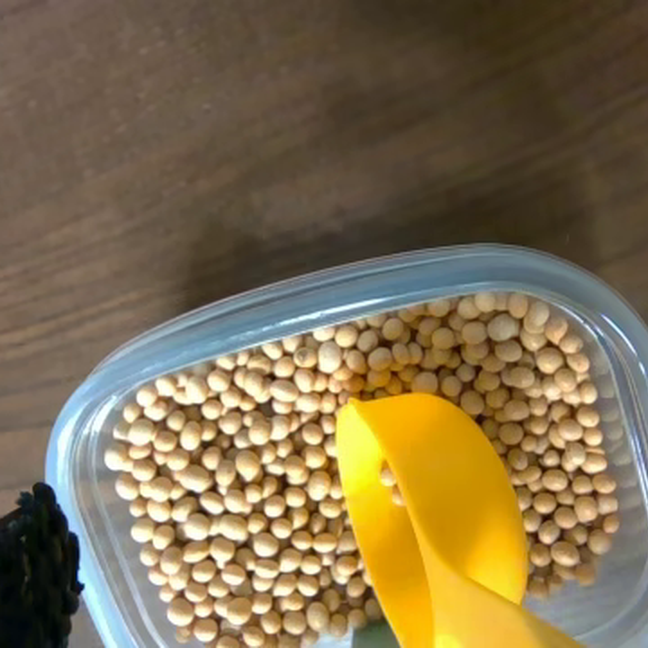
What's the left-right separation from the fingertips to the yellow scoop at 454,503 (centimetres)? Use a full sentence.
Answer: The lateral offset of the yellow scoop at 454,503 from the gripper fingertips is 2.5 centimetres right.
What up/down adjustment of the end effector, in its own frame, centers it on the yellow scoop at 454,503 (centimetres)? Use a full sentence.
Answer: The up/down offset of the yellow scoop at 454,503 from the tool axis, in the gripper frame, is 2.2 centimetres down.
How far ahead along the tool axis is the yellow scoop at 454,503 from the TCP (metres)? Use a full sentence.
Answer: Along the tool axis, the yellow scoop at 454,503 sits beyond the tool tip by 0.033 metres.
